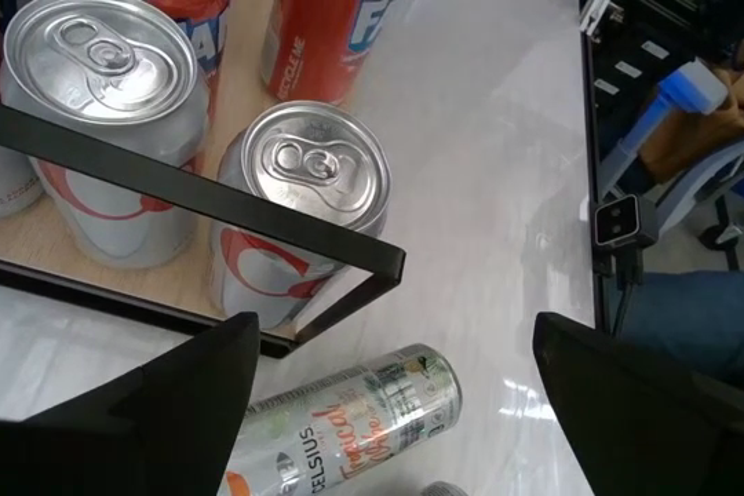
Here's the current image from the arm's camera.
**Question:** Gripper shoves the silver can at (98,68) sideways, camera view: which way does it go, right or left?
**Answer:** left

**Question:** Would a stick that only spans the distance from the camera to the red can at (323,33) be long enough to touch the silver-and-red cola can at (303,159) from the camera?
**Answer:** yes

**Question:** If you set aside whichever of the red can at (323,33) and the silver-and-red cola can at (303,159) is farther from the camera, is the red can at (323,33) what remains?
**Answer:** no

**Question:** With a dark bar growing down from the image's top, would the silver-and-red cola can at (303,159) stay uncovered longer than the red can at (323,33)?
**Answer:** yes

**Question:** In photo terms, if a rope tied to the silver can at (98,68) is pulled leftwards, does the silver can at (98,68) move away from the centre or toward the centre?
**Answer:** away from the centre

**Question:** Suppose you tipped the photo onto its side so its top edge faced right. Which of the silver-and-red cola can at (303,159) or the red can at (323,33) would sit nearer the left edge?
**Answer:** the silver-and-red cola can

